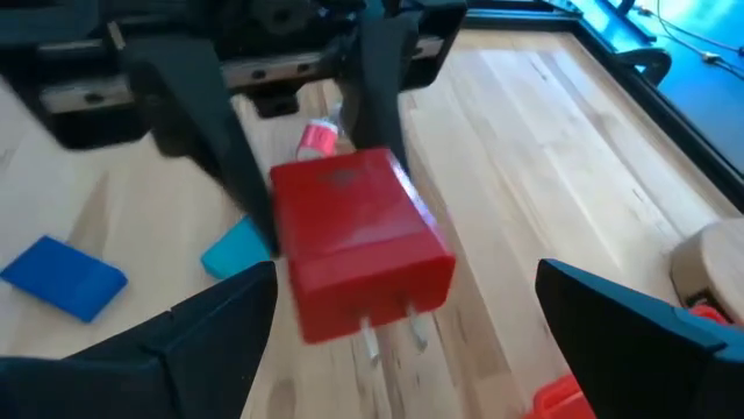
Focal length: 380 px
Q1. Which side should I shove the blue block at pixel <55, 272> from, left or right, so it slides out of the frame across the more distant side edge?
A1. Left

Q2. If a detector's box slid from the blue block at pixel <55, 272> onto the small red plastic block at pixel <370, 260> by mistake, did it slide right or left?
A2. Right

